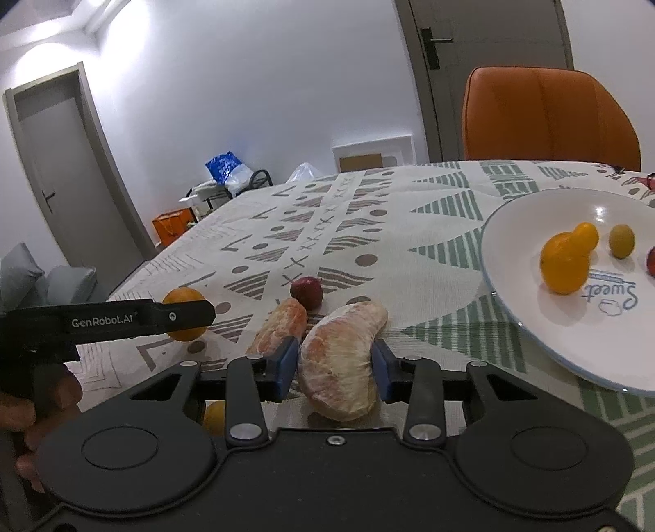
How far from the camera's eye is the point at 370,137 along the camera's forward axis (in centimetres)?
156.6

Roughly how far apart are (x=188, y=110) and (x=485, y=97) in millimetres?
1967

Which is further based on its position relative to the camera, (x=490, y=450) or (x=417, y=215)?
(x=417, y=215)

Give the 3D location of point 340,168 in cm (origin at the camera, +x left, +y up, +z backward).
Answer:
(-7.1, 55.4, -167.4)

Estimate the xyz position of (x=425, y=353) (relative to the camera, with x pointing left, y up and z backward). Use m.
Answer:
(-0.056, -0.050, -0.164)

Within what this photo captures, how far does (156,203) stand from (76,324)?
275.4 cm

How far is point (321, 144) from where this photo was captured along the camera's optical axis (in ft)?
5.512

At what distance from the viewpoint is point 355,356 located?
123mm

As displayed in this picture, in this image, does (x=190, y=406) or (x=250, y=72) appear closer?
(x=190, y=406)

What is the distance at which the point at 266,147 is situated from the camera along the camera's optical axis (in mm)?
1797

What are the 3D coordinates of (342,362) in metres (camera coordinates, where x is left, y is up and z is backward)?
(-0.006, -0.039, -0.121)

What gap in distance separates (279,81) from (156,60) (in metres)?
1.068

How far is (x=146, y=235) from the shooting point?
7.990ft

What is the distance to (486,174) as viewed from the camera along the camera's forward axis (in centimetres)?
34.6

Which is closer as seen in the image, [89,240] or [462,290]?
[462,290]

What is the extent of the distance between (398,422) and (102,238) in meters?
2.797

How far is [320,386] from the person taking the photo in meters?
0.116

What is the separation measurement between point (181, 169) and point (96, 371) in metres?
2.248

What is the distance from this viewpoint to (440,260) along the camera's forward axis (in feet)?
0.753

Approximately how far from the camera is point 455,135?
139.3cm

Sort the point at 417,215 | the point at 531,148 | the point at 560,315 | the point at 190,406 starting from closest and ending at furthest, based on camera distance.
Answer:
the point at 190,406 < the point at 560,315 < the point at 417,215 < the point at 531,148

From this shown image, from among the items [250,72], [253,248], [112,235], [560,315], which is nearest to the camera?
[560,315]

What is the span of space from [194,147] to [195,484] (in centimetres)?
231.3
